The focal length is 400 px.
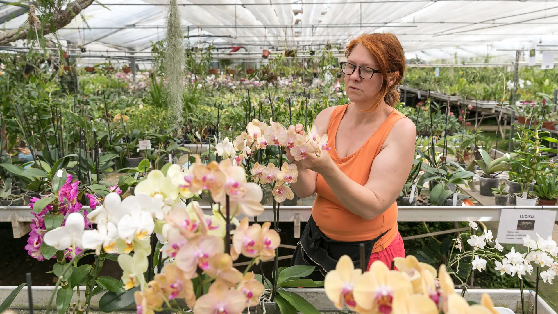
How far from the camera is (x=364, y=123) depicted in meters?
1.16

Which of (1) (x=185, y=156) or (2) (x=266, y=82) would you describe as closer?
(1) (x=185, y=156)

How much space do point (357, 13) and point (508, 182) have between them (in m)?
6.21

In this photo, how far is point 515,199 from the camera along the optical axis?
2018 mm

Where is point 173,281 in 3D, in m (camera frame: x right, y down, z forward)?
(-0.11, 0.13, 0.42)

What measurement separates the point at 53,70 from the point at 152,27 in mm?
3072

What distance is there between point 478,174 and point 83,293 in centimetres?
208

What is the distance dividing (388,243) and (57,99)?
3.56 metres

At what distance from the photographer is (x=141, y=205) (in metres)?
0.48

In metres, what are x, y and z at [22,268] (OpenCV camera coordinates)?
(-1.62, 0.70, 2.54)

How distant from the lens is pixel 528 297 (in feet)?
3.05

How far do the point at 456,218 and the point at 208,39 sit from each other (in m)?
12.9

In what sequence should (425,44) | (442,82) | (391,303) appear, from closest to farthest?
(391,303) < (442,82) < (425,44)

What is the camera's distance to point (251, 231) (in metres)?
0.43

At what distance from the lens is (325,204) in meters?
1.15

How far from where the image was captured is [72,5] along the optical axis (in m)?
1.89

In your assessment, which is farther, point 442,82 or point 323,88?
point 442,82

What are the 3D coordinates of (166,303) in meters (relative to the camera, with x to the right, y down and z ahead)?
(-0.12, 0.15, 0.42)

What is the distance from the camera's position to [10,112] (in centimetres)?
305

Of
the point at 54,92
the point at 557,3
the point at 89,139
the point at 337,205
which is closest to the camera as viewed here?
the point at 337,205

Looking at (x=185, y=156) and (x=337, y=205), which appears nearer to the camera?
(x=337, y=205)

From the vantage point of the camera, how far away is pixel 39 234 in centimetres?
86

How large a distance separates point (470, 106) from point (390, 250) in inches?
160
